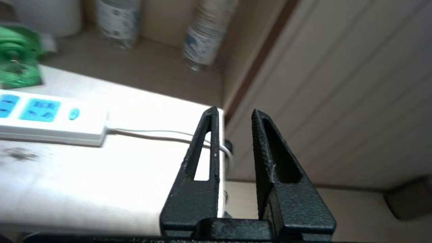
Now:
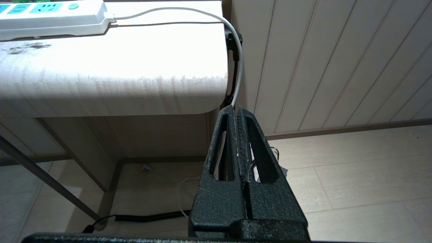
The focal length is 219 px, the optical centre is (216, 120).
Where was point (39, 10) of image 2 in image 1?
[31, 113]
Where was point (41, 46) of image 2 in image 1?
[23, 155]
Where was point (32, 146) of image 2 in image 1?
out of view
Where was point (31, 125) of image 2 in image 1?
out of view
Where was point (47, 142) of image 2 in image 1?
out of view
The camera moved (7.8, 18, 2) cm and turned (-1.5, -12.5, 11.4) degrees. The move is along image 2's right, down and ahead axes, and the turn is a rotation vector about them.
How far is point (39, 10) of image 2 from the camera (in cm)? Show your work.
In image 1: (31, 113)
Lens distortion: small
Corrected for the turn = (31, 113) rotated by (1.5, 12.5, -11.4) degrees = (102, 136)
Disparity in y = 136 − 10 = 126 px
Pixels from centre = 136 − 120 = 16 px
Depth = (focal length × move down − pixels from centre × move ahead) / disparity = (219 × 18 − 16 × 2) / 126 = (3942 − 32) / 126 = 3910 / 126 = 31.0 cm
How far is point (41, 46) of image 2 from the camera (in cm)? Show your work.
In image 1: (23, 155)
Lens distortion: small
Corrected for the turn = (23, 155) rotated by (1.5, 12.5, -11.4) degrees = (104, 172)
Disparity in y = 172 − 46 = 126 px
Pixels from centre = 172 − 120 = 52 px
Depth = (focal length × move down − pixels from centre × move ahead) / disparity = (219 × 18 − 52 × 2) / 126 = (3942 − 104) / 126 = 3838 / 126 = 30.5 cm
